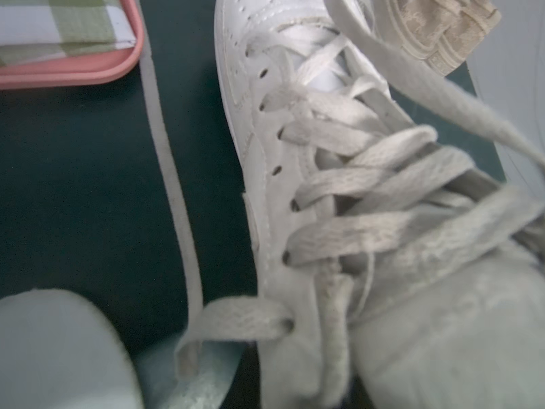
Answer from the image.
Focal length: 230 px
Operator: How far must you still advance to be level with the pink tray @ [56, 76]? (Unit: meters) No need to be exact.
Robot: Approximately 0.06 m
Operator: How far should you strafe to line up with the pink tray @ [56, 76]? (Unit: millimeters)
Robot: Left: 106 mm
